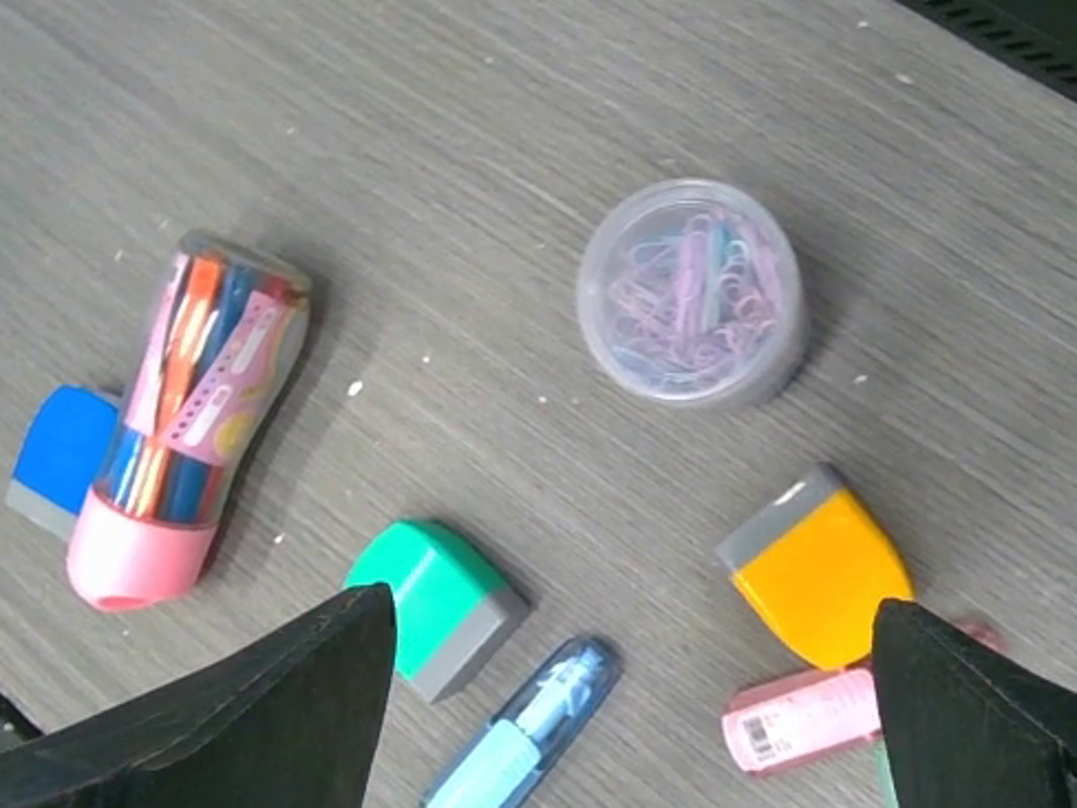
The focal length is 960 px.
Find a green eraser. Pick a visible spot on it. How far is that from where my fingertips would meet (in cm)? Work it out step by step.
Where the fingertips would meet: pixel (625, 614), depth: about 14.9 cm
Green eraser: pixel (462, 608), depth: about 30.6 cm
Forward = object depth - fingertip depth = 30.6 - 14.9 = 15.7 cm
Right of the fingertips: about -5.5 cm
Down from the fingertips: about 1.6 cm
Straight-line distance = sqrt(forward^2 + right^2 + down^2) = sqrt(15.7^2 + (-5.5)^2 + 1.6^2) = 16.7 cm
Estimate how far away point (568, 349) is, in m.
0.32
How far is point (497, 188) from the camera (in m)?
0.32
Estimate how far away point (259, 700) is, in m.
0.10
